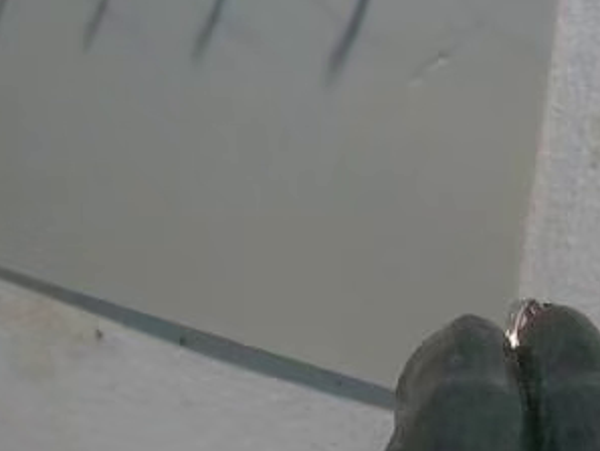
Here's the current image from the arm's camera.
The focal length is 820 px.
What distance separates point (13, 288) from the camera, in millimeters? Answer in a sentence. The depth is 425mm.
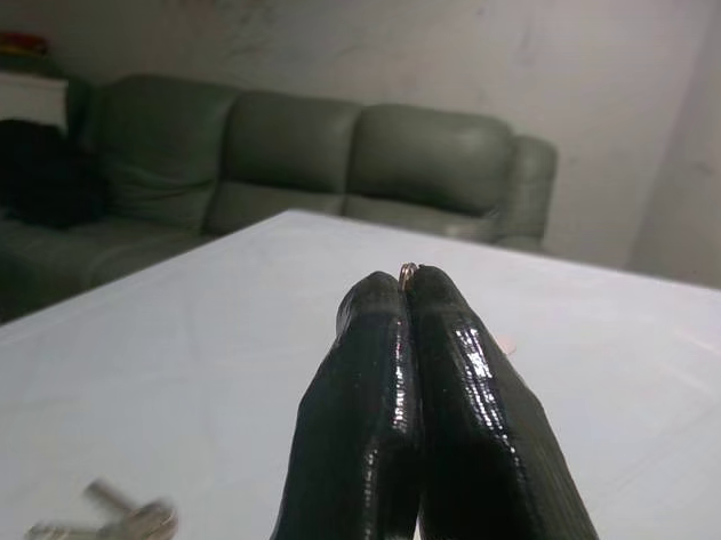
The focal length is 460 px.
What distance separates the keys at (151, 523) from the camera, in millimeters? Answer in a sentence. The depth is 219mm.
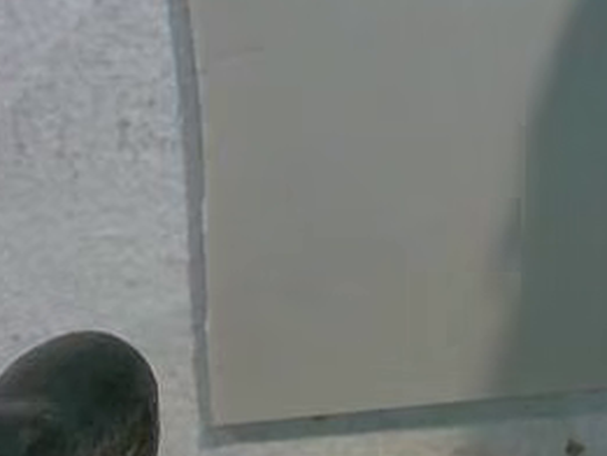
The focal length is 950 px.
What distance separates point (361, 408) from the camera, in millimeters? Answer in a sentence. The depth is 222mm.
